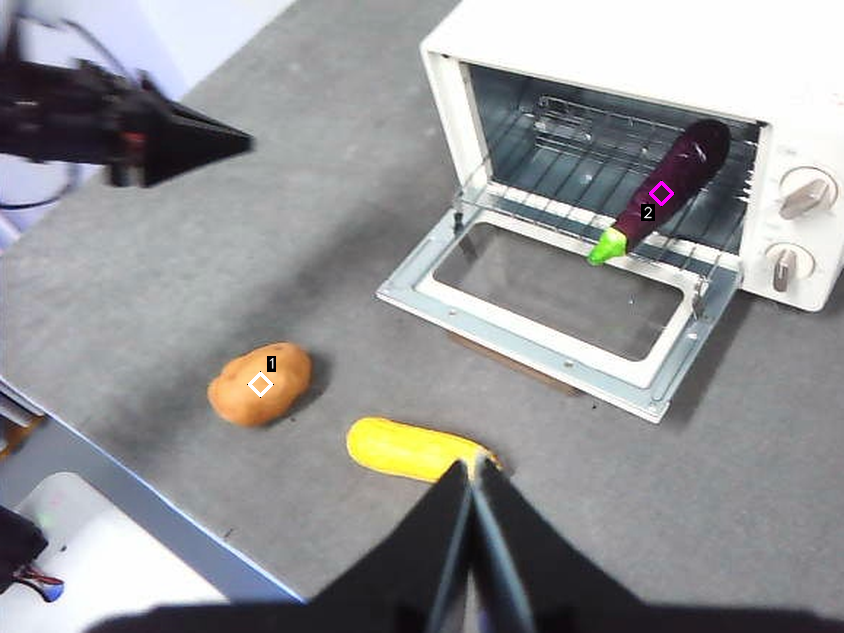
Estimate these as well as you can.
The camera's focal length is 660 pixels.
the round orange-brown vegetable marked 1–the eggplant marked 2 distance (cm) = 37.9
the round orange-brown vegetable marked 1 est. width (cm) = 6.5
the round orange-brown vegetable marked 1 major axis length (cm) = 9.5
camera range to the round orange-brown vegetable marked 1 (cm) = 58.4
